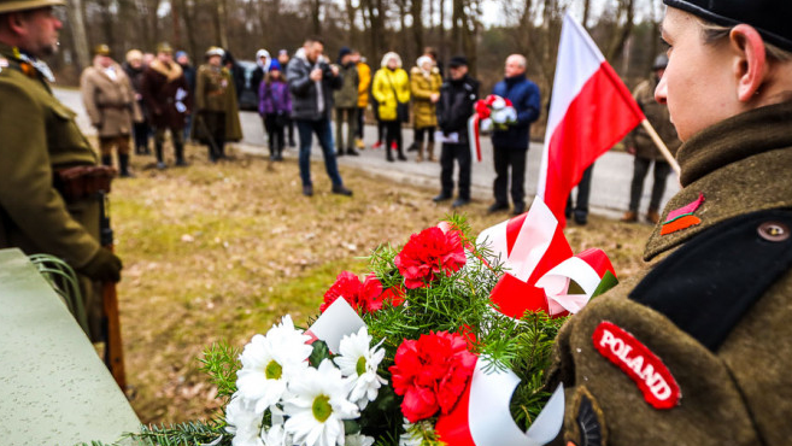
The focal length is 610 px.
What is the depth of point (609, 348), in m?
0.494
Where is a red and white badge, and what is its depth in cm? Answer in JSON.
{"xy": [638, 364], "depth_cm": 47.6}
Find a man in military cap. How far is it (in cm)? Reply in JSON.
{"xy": [787, 281], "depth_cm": 47.4}
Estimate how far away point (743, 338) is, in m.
0.453
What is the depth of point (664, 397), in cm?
45.5
